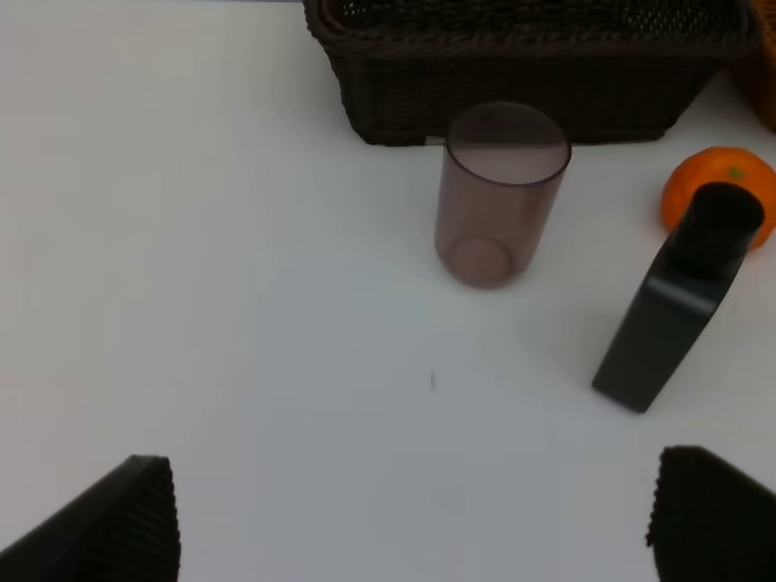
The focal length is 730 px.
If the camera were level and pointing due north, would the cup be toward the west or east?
east
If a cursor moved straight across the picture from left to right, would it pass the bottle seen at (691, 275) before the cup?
no
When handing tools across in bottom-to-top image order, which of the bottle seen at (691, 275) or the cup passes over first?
the bottle
